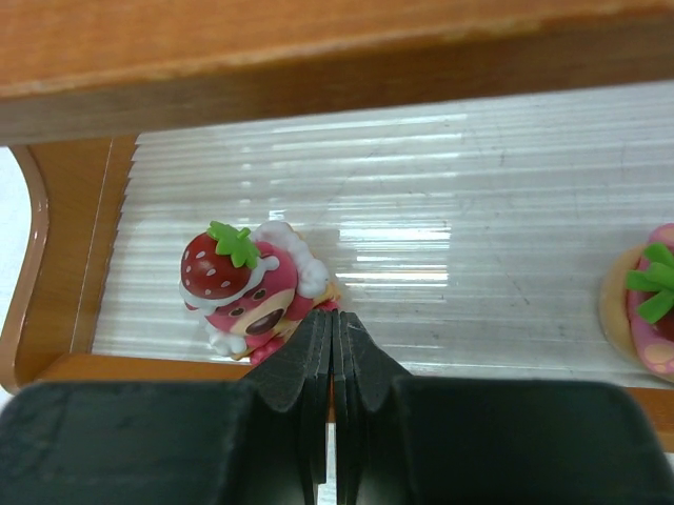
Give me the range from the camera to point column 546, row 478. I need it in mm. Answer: 28 millimeters
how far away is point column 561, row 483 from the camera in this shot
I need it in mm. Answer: 28 millimeters
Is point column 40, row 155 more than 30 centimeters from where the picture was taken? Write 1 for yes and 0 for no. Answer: 0
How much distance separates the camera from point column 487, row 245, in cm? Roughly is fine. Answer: 18 centimeters
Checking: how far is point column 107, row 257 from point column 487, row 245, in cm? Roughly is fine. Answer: 19 centimeters
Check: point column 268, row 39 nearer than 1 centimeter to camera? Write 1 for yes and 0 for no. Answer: 0
